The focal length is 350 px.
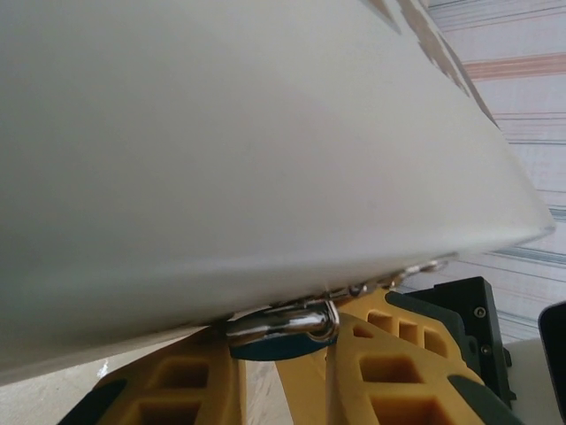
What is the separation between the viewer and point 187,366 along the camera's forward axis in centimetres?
7.2

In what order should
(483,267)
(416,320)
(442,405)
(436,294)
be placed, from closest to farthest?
(442,405) → (416,320) → (436,294) → (483,267)

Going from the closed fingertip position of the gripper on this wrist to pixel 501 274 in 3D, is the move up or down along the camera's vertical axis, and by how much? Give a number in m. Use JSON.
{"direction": "down", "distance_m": 0.075}

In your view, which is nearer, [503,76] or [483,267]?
[503,76]

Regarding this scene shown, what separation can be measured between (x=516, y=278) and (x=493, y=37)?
0.403 m

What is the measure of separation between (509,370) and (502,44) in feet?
1.942

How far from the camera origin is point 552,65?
0.524 m

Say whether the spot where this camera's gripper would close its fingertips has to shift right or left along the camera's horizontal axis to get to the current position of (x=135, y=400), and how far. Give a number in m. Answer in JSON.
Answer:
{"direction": "left", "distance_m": 0.025}

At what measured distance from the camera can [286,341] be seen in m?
0.072

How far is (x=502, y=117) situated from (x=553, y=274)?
0.267 meters

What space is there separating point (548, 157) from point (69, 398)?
667mm

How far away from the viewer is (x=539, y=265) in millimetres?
554

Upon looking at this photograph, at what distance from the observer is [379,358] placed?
0.071 metres

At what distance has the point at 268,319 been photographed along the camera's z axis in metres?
0.069

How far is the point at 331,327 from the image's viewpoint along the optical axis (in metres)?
0.074

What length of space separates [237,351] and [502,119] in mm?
648

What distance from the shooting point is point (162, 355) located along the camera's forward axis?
0.072 metres

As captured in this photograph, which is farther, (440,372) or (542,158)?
(542,158)

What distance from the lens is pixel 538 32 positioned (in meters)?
0.530

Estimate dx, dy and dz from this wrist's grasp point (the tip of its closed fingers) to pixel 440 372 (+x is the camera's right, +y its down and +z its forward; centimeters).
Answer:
(2.9, -0.4, -3.0)

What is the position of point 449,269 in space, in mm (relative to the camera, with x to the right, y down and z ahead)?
(315, 110, 634)

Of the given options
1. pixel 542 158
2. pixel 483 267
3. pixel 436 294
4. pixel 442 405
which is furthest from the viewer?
pixel 483 267

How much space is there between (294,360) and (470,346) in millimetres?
78

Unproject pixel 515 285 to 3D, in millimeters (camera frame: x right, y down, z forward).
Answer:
(398, 127, 576)

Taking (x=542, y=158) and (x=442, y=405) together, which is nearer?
(x=442, y=405)

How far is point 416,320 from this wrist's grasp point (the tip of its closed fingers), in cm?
6.0

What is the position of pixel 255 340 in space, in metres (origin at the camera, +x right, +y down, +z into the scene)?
(-0.005, 0.027, 0.071)
